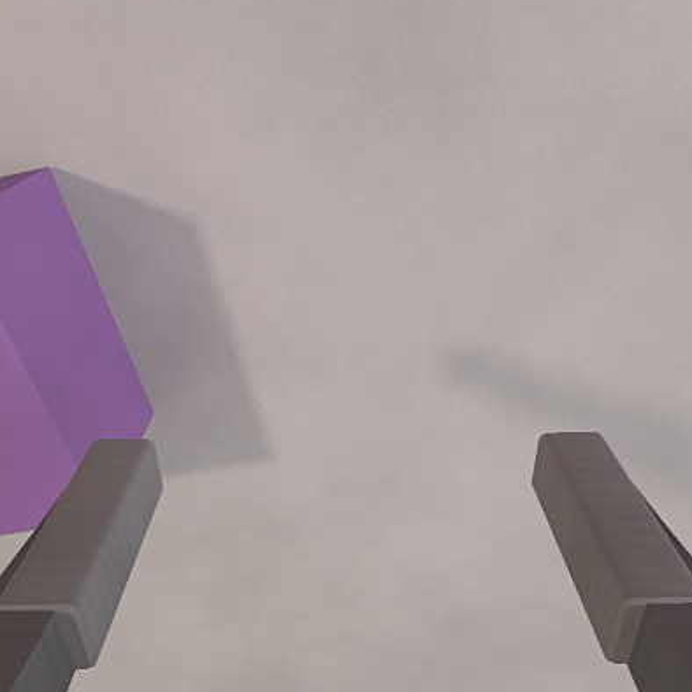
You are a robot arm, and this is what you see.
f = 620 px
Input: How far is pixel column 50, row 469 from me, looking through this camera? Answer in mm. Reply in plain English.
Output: The z-distance from the camera to pixel column 50, row 469 is 131 millimeters.
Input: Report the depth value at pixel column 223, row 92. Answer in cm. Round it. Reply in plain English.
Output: Pixel column 223, row 92 is at a depth of 14 centimeters.
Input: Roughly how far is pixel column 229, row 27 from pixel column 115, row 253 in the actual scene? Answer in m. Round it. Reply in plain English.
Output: Straight-line distance, pixel column 229, row 27 to pixel column 115, row 253: 0.06 meters.
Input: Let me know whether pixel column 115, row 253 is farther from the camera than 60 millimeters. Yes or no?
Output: Yes.
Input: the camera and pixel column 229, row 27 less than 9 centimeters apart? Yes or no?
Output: No.
